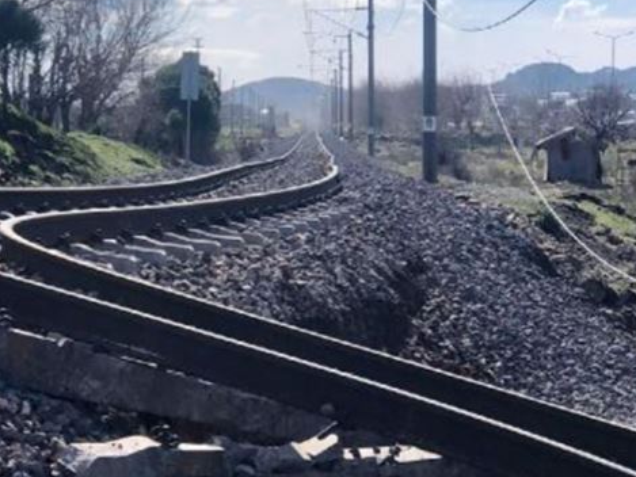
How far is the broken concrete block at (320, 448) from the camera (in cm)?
641.0
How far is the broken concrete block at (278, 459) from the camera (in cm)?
637.5
